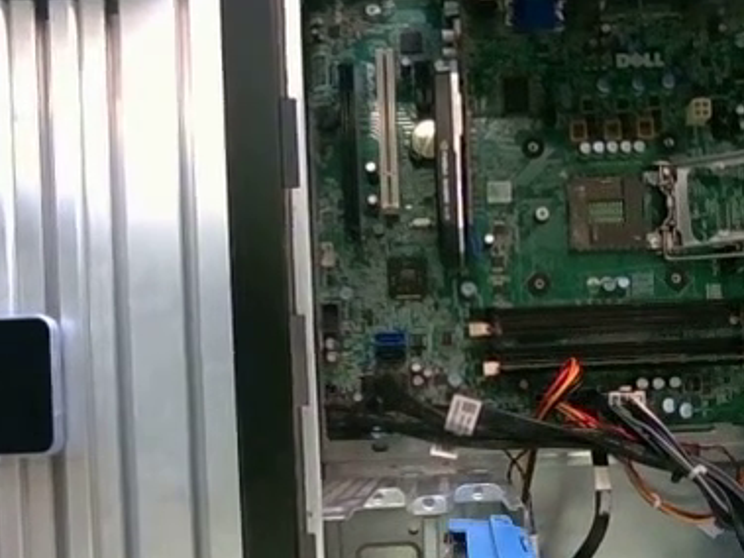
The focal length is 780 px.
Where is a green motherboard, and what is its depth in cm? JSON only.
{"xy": [503, 148], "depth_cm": 42.5}
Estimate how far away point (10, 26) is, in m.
0.439
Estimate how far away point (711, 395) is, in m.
0.426
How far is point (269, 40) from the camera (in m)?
0.265
